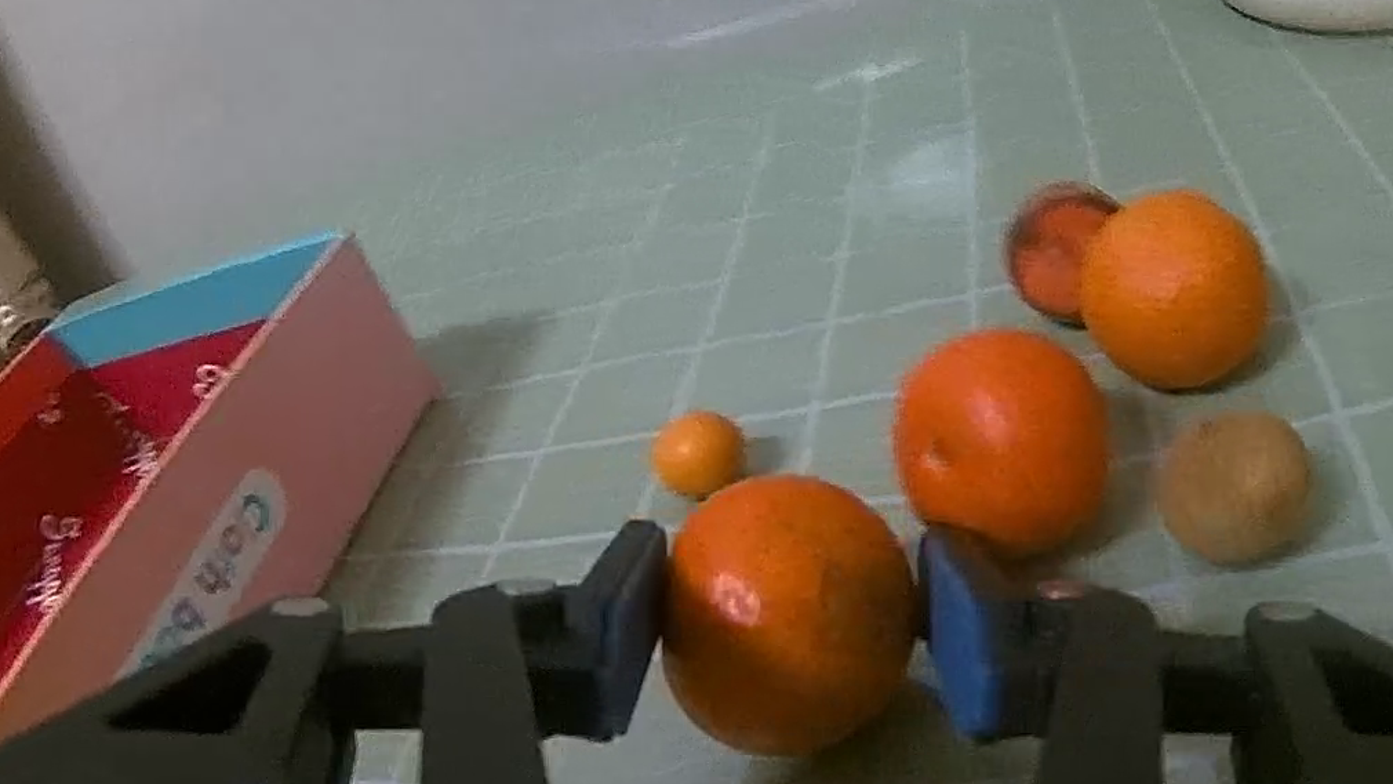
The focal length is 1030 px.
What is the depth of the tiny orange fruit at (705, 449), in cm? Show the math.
True size ≈ 2.1 cm
Opposite edges: (655, 478), (741, 429)
Apparent size = sqrt((741 - 655)^2 + (478 - 429)^2) = 99 px
Distance from the camera = focal length * true size / apparent size = 1030 * 2.1 / 99 = 21.8 cm
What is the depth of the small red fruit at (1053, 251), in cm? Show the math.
True size ≈ 2.9 cm
Opposite edges: (1036, 310), (1073, 183)
Apparent size = sqrt((1073 - 1036)^2 + (310 - 183)^2) = 132 px
Distance from the camera = focal length * true size / apparent size = 1030 * 2.9 / 132 = 22.6 cm
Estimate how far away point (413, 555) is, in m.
0.237
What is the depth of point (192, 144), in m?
0.571
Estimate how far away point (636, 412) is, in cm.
25.8
